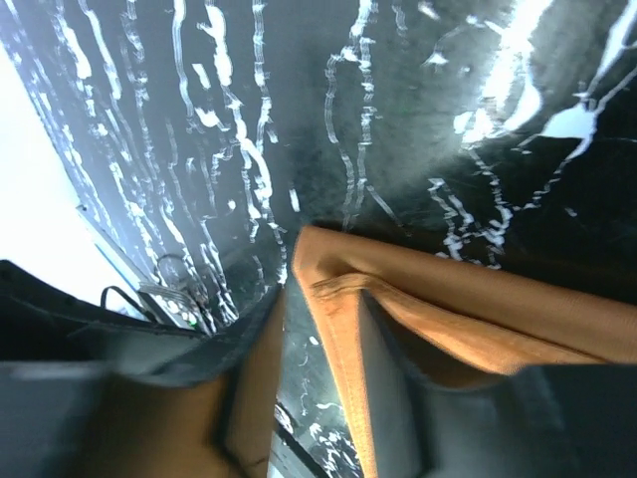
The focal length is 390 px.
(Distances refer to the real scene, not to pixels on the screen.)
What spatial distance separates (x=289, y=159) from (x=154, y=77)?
104 millimetres

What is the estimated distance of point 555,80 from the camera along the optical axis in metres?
0.078

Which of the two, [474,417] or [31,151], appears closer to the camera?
[474,417]

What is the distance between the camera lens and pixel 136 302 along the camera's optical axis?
62.9 cm

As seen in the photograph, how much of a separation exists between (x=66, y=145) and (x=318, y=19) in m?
0.452

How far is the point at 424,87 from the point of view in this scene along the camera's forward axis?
0.326 ft

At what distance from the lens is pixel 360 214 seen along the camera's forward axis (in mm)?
142

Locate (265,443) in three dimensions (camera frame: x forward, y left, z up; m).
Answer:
(0.101, 0.015, -0.052)

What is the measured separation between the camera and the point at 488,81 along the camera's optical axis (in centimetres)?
8.8

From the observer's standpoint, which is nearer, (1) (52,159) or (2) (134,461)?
(2) (134,461)

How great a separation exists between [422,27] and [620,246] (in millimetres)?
67

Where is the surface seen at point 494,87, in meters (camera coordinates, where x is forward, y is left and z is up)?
(0.087, -0.039, 0.035)

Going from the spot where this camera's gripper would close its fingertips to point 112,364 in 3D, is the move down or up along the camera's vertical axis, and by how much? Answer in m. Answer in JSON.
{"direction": "down", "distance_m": 0.053}

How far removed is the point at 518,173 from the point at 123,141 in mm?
286

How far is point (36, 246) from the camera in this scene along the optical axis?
0.635 metres

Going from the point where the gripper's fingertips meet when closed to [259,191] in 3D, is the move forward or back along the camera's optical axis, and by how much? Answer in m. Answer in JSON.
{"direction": "forward", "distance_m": 0.036}

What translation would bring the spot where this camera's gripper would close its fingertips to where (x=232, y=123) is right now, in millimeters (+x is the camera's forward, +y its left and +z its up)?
(23, 38, 72)

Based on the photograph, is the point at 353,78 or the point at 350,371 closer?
the point at 353,78

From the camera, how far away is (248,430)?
7.8cm

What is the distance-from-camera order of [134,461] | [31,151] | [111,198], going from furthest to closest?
1. [31,151]
2. [111,198]
3. [134,461]

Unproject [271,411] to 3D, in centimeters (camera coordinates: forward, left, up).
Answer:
(11.1, 1.5, -4.8)

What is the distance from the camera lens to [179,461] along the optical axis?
5.1 cm

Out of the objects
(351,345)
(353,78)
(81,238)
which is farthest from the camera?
(81,238)

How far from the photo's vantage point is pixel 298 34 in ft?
0.395

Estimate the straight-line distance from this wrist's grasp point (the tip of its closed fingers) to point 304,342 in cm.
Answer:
9.8

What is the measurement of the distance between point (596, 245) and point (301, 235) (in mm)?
103
